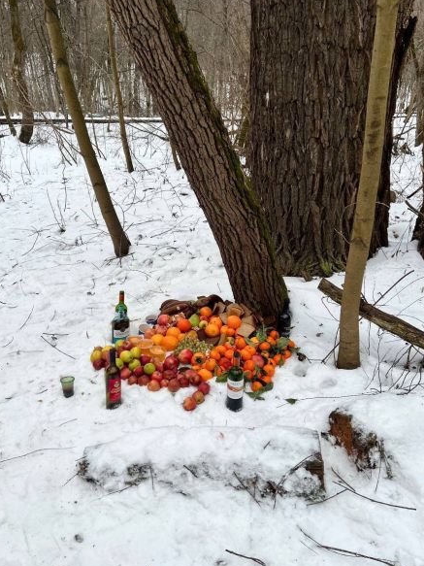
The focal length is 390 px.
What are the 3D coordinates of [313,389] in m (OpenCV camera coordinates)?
(0.72, 0.75, 2.78)

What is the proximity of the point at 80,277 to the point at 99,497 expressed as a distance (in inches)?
119

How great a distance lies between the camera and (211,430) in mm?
2418

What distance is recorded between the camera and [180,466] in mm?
2257

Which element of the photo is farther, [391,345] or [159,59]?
[391,345]

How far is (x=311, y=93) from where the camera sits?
355 centimetres

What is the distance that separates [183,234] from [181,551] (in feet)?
13.8

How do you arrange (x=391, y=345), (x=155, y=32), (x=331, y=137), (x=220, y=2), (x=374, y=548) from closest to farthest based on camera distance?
(x=374, y=548)
(x=155, y=32)
(x=391, y=345)
(x=331, y=137)
(x=220, y=2)

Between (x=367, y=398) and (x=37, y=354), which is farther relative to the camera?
(x=37, y=354)

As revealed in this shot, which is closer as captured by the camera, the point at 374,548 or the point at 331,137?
the point at 374,548

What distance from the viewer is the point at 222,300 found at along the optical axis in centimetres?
360

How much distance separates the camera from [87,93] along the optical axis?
32.1 ft

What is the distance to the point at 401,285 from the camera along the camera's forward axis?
12.2ft

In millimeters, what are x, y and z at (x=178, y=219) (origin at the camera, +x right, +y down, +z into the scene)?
(-550, -1018, 6227)

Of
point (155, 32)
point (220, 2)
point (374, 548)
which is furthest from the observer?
point (220, 2)

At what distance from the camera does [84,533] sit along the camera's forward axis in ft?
6.63

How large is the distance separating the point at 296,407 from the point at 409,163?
7789 millimetres

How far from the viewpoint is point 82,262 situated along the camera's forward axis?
16.8ft

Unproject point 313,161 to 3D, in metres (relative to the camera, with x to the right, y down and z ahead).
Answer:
(0.98, -1.17, 3.74)

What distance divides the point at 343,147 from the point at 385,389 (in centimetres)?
226

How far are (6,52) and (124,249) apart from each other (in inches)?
590

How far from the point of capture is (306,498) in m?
2.13

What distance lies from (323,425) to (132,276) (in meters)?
2.88
